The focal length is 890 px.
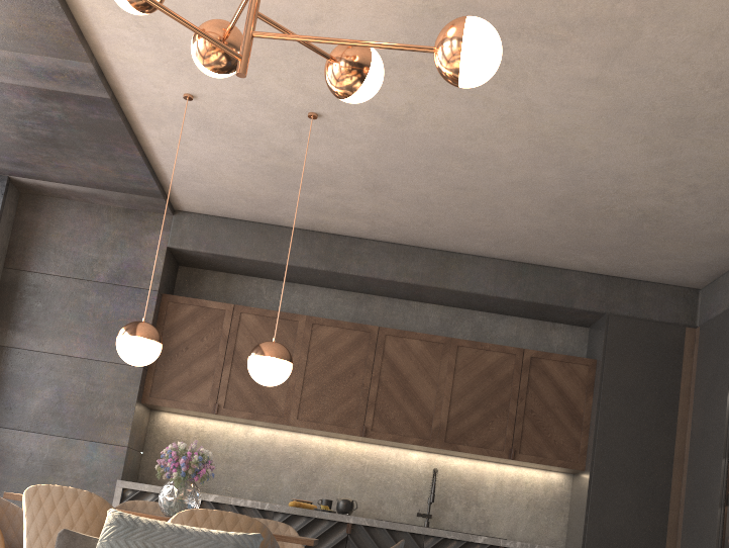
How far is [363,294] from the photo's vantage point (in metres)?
7.31

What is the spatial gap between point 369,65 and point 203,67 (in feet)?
2.07

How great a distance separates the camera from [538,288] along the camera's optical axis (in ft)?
22.5

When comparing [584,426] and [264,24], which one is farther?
[584,426]

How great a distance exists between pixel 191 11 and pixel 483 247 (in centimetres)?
313

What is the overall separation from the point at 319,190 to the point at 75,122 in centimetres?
161

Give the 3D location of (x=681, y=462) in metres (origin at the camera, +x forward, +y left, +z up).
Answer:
(6.48, -2.34, -1.38)

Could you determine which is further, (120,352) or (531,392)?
(531,392)

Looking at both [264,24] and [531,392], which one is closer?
[264,24]

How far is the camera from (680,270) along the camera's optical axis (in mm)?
6562

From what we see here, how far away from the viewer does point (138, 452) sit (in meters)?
6.79

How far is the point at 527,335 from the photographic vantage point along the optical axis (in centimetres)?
725

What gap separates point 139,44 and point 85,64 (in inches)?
14.9

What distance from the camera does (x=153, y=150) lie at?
5.91 m

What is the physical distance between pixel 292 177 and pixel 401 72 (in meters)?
1.66

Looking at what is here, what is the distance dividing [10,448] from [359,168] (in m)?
3.29

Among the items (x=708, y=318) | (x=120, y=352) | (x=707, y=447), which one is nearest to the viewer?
(x=120, y=352)

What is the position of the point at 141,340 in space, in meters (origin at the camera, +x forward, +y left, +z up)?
(4.58, 1.15, -0.34)

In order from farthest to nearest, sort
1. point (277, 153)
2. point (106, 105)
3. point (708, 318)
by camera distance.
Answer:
point (708, 318) > point (277, 153) > point (106, 105)

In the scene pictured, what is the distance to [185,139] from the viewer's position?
18.6 feet

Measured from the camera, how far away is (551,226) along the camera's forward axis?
6.14 m

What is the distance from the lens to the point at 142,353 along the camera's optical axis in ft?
15.1

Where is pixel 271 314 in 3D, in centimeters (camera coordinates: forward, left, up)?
(689, 72, -32)
